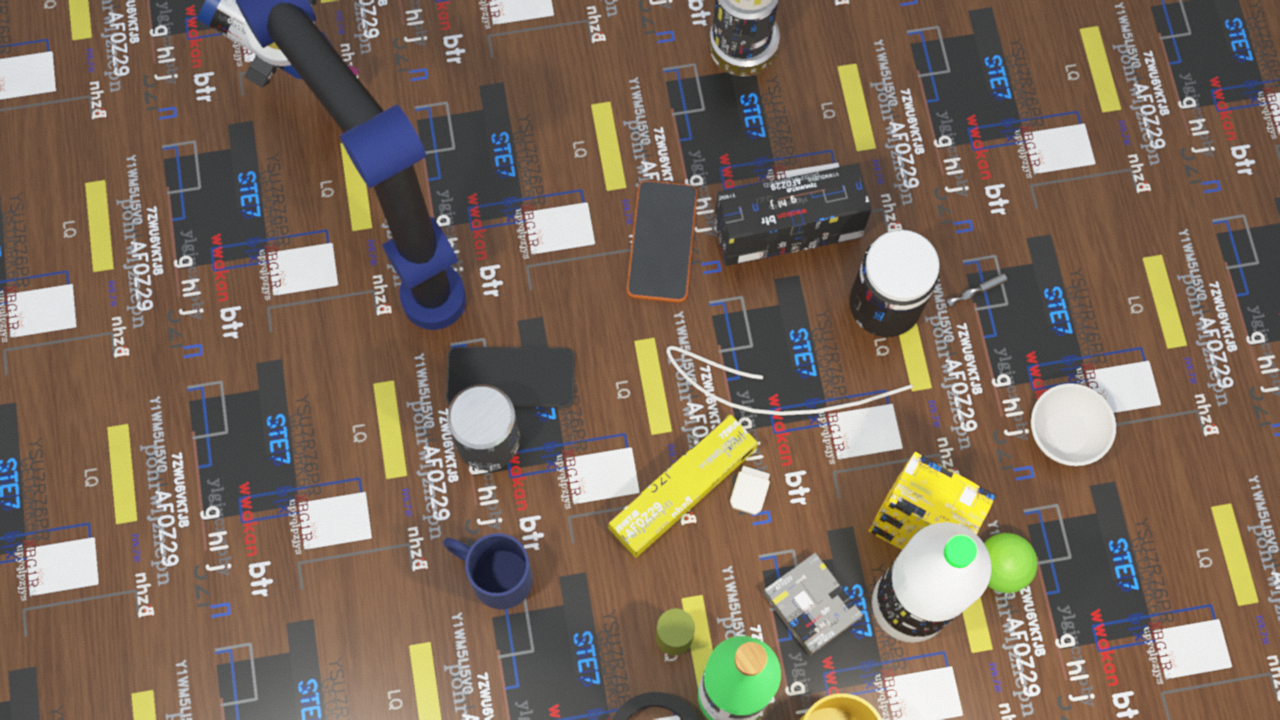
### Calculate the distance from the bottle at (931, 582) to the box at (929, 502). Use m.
0.14

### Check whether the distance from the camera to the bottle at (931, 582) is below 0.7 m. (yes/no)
No.

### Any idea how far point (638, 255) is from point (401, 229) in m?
0.37

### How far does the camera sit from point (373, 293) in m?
2.11

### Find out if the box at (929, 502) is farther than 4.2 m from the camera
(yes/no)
No.

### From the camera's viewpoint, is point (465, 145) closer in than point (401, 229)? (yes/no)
No.

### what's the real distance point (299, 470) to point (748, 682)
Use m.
0.61

